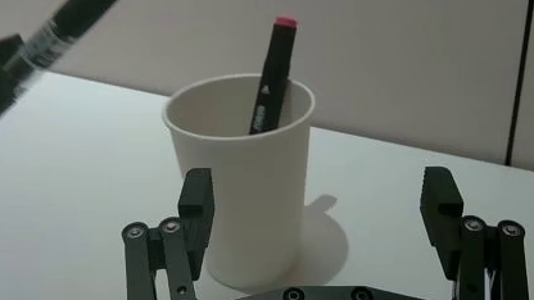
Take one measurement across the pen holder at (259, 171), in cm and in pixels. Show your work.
Actual size ≈ 12.9 cm
Opposite edges: (220, 280), (242, 74)
Apparent size = √((242 − 220)² + (280 − 74)²) = 207 px
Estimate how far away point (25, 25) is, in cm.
66.4
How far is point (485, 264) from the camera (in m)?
0.14
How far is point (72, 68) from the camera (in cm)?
65.3
